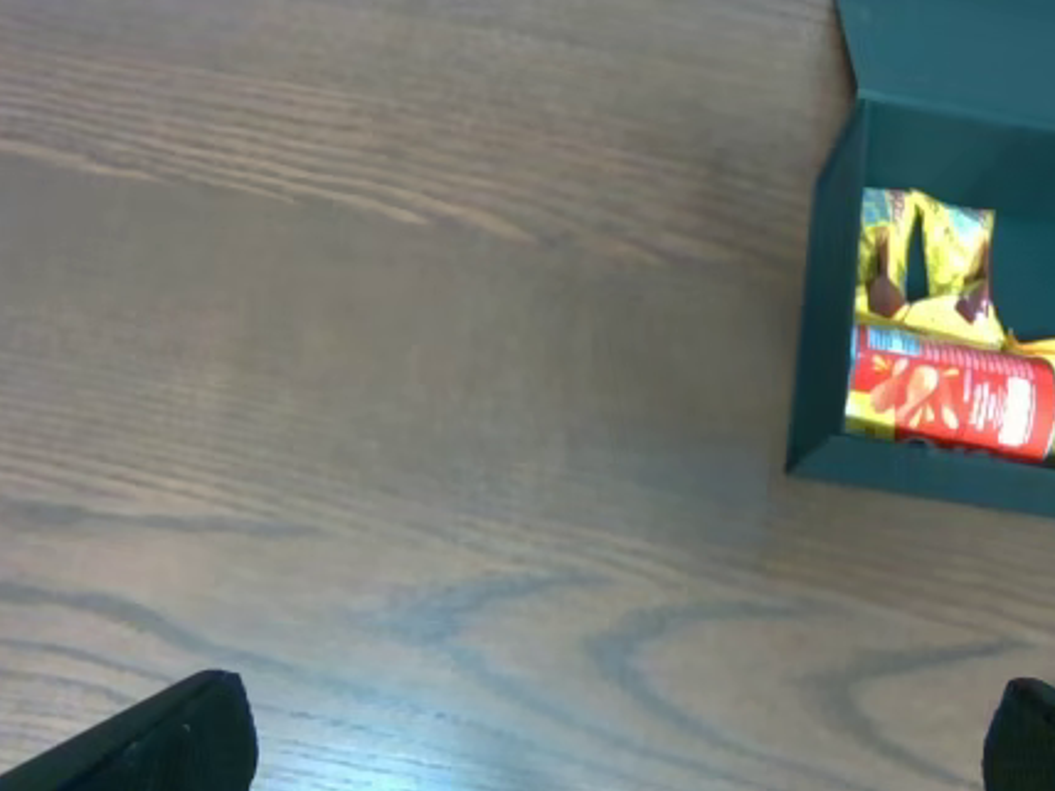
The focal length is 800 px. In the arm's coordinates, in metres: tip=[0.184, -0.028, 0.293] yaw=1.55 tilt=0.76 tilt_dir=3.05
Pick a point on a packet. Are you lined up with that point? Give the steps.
Packet: at (1011, 405)
Going straight down, the gripper lands at: (567, 694)
Error right in the picture ≈ 0.198 m
Error up in the picture ≈ 0.128 m
Picture right, in the arm's axes = (cos(yaw), sin(yaw)) = (cos(1.55), sin(1.55)) = (0.021, 1.000)
Picture up, in the arm's axes = (-sin(yaw), cos(yaw)) = (-1.000, 0.021)
Move = error right × picture right + error up × picture up = 0.198 × (0.021, 1.000) + 0.128 × (-1.000, 0.021) = (-0.124, 0.201) m
Target = tip + move = (0.184, -0.028) + (-0.124, 0.201) = (0.060, 0.173) m
Distance to move = √((-0.124)² + 0.201²) = 0.236 m
Lined up (within 0.02 m)? 0.236 ≥ 0.02, so no
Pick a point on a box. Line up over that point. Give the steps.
Box: at (1029, 117)
Going straight down, the gripper lands at: (567, 694)
Error right in the picture ≈ 0.222 m
Error up in the picture ≈ 0.277 m
Picture right, in the arm's axes = (cos(yaw), sin(yaw)) = (cos(1.55), sin(1.55)) = (0.021, 1.000)
Picture up, in the arm's axes = (-sin(yaw), cos(yaw)) = (-1.000, 0.021)
Move = error right × picture right + error up × picture up = 0.222 × (0.021, 1.000) + 0.277 × (-1.000, 0.021) = (-0.272, 0.228) m
Target = tip + move = (0.184, -0.028) + (-0.272, 0.228) = (-0.088, 0.200) m
Distance to move = √((-0.272)² + 0.228²) = 0.355 m
Lined up to begin with (within 0.02 m)? 0.355 ≥ 0.02, so no
